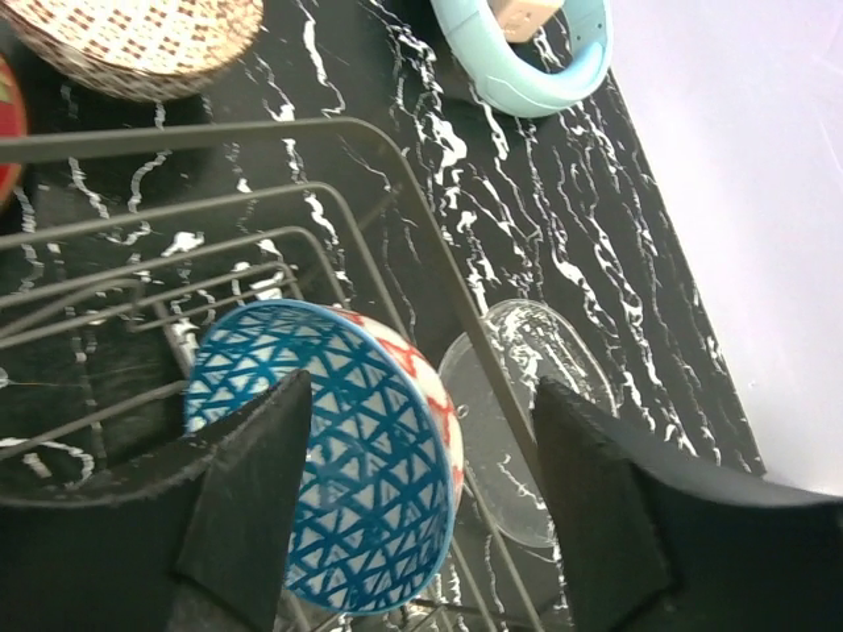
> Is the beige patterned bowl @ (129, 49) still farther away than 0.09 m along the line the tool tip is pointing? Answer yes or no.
Yes
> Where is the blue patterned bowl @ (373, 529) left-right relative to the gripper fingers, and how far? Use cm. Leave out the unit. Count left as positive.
1.9
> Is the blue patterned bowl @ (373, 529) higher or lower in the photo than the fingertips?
Lower
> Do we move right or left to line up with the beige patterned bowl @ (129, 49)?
left
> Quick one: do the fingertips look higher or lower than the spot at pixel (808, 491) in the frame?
Higher
